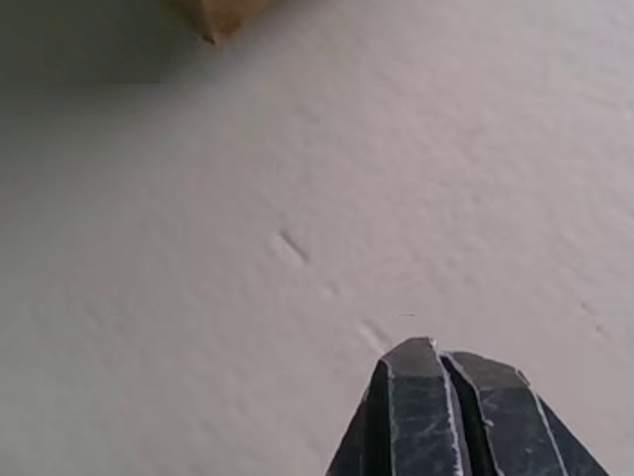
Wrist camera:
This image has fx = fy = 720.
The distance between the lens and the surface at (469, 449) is 0.069 meters.
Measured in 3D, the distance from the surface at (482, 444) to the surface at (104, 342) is 0.095 meters.
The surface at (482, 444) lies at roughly 0.067 meters from the camera.
